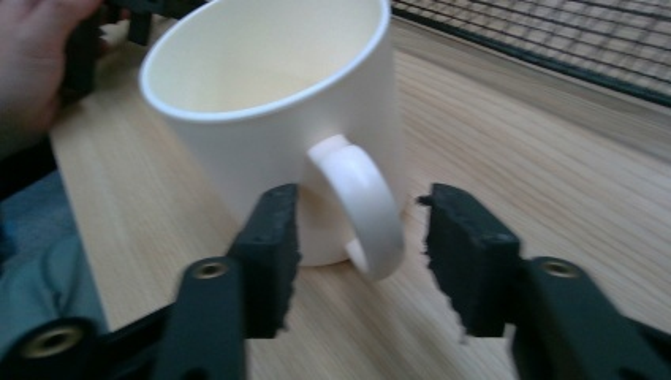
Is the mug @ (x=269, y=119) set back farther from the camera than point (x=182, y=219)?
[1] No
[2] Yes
1
